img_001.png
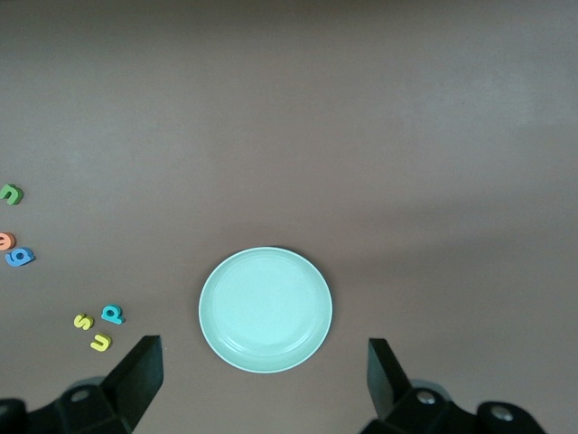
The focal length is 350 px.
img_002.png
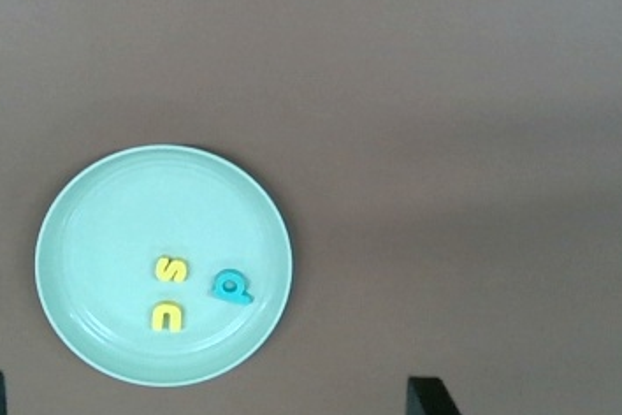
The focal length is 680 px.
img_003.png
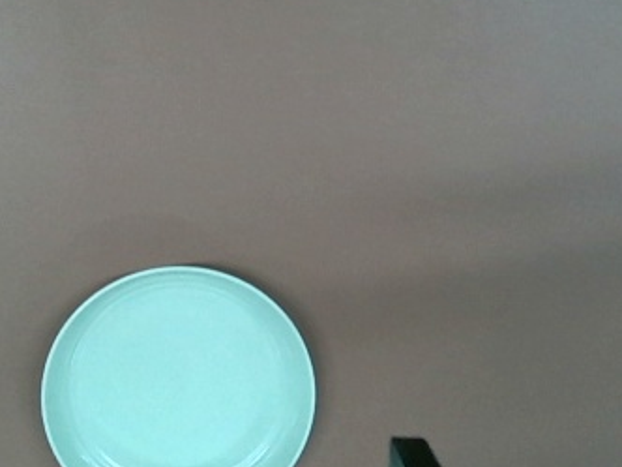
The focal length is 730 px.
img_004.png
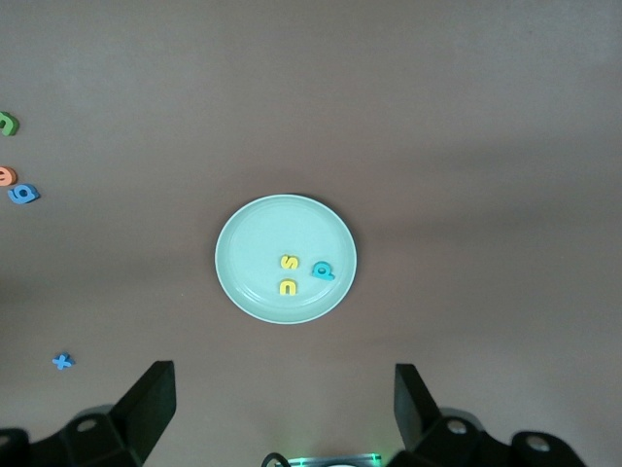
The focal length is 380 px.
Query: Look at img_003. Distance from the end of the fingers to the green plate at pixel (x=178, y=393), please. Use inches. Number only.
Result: 15.5
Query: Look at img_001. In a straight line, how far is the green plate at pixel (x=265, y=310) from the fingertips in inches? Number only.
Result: 15.2
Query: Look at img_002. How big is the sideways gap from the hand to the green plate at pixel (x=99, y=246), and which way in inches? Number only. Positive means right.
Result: -4.4
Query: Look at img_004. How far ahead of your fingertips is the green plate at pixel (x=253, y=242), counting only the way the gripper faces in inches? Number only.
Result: 14.9
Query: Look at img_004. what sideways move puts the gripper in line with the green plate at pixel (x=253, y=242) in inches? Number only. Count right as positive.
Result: -2.8
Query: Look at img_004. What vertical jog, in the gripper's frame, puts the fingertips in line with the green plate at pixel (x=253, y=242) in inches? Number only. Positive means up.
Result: 0.2
